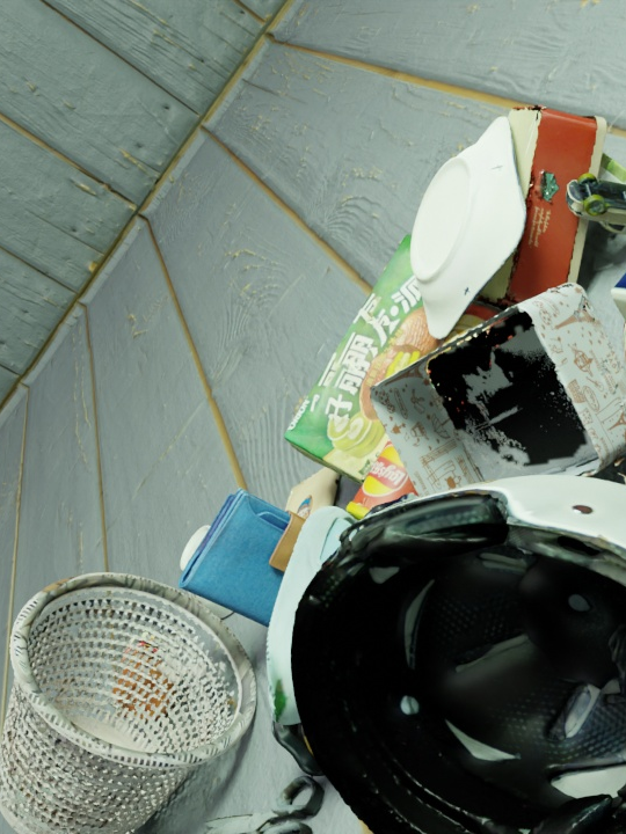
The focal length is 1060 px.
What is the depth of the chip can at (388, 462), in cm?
92.4
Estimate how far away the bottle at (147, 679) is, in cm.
116.6
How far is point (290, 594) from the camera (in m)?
0.825
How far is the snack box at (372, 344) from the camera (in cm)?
101.3
